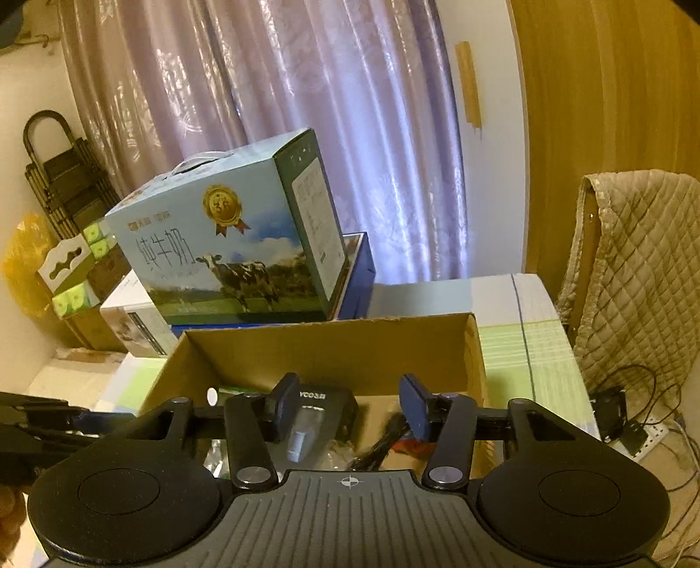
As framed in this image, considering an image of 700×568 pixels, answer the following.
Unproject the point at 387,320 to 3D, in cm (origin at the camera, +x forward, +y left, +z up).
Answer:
(30.6, -3.4, -1.6)

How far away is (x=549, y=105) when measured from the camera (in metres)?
0.32

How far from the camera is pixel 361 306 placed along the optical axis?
486 millimetres

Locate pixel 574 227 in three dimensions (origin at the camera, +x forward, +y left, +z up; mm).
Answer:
(423, -355, 120)

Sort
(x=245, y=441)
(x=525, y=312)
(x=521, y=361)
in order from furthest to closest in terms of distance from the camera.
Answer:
(x=525, y=312) > (x=521, y=361) > (x=245, y=441)

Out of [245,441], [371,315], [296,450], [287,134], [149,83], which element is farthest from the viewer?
[149,83]

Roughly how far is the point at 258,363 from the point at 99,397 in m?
0.98

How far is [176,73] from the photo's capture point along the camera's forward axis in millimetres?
1020

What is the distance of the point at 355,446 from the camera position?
0.34 metres

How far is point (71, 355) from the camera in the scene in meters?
1.12

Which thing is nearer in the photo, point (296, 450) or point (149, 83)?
point (296, 450)

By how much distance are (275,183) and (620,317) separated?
55.3 centimetres

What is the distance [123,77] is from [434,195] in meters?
1.61

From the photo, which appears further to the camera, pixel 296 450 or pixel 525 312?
pixel 525 312

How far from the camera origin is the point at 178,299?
1.340 feet

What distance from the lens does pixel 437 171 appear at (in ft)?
3.86

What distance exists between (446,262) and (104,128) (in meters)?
1.96

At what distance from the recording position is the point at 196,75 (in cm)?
103.2

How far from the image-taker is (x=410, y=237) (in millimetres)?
1384

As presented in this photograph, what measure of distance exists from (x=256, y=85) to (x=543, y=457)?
55.82 inches

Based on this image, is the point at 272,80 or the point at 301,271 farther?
the point at 272,80

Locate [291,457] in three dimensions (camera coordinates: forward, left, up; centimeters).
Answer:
(30.3, 6.1, -15.8)

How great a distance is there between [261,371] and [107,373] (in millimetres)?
1022
